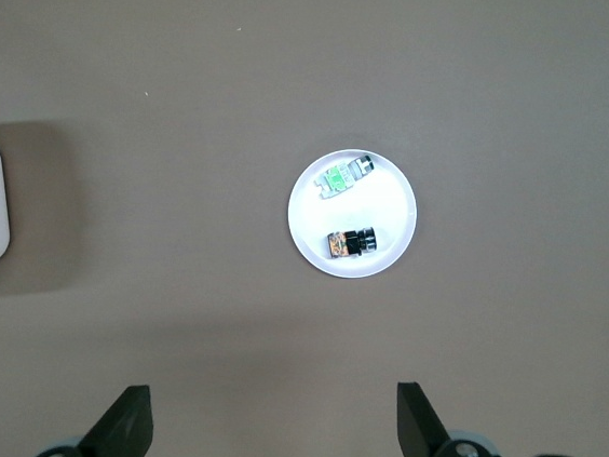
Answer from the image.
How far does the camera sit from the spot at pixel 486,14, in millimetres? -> About 617 millimetres.
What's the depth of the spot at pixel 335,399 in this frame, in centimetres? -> About 62.1 centimetres.
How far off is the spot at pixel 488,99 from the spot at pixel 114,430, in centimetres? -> About 64.5 centimetres.
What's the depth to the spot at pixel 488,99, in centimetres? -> About 61.7 centimetres.
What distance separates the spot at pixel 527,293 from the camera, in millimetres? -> About 616 millimetres.
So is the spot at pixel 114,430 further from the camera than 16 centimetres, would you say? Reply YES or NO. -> NO.
